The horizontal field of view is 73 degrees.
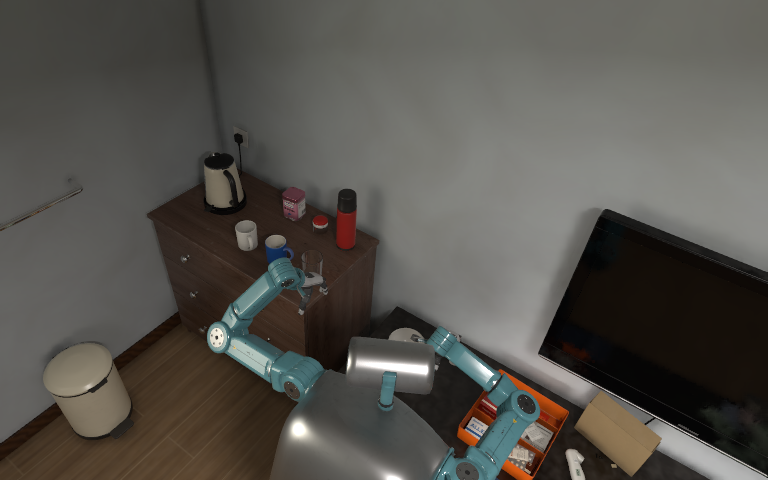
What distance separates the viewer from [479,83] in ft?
5.079

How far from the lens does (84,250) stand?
207.9 cm

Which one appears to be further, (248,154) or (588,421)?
(248,154)

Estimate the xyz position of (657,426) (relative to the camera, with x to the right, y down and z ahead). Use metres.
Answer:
(0.979, 0.667, 1.857)

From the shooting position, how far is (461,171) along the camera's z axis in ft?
5.759

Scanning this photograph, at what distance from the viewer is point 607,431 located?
1817 mm

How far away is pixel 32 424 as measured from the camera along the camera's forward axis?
221.2cm

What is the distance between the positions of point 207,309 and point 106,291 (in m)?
0.427

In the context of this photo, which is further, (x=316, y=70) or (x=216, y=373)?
(x=216, y=373)

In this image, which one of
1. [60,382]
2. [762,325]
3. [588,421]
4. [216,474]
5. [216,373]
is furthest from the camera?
[216,373]

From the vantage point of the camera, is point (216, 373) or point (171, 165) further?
point (216, 373)

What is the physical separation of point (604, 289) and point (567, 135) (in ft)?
1.534

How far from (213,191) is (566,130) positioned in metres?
1.400

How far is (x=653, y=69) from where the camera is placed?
4.158 feet

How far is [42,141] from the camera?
1.759m

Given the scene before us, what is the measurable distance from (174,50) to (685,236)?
6.267ft

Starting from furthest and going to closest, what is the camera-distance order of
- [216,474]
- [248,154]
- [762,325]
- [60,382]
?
[248,154] → [216,474] → [60,382] → [762,325]

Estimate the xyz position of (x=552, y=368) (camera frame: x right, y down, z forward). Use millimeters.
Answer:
(650, 496, 2003)

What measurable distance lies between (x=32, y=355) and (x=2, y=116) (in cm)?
99.0

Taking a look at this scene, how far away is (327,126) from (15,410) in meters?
1.723

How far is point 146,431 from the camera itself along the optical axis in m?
2.296

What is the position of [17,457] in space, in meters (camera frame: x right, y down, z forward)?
(-1.533, 0.910, 2.171)

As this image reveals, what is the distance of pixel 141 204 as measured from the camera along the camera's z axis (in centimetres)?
222.0
